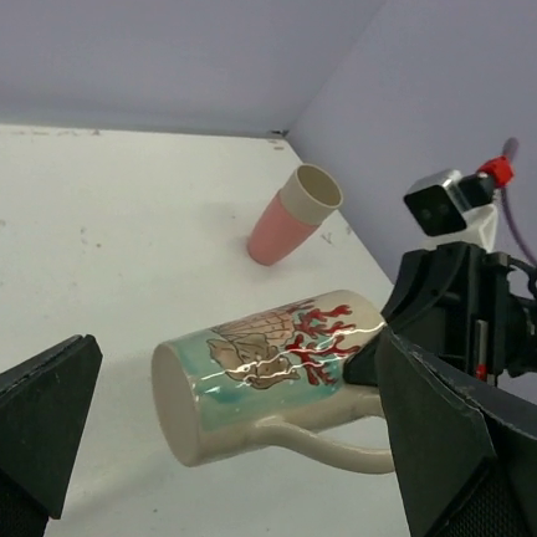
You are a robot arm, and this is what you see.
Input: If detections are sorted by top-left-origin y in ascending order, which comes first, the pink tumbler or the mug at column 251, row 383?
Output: the pink tumbler
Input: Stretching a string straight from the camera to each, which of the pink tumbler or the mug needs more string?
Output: the pink tumbler
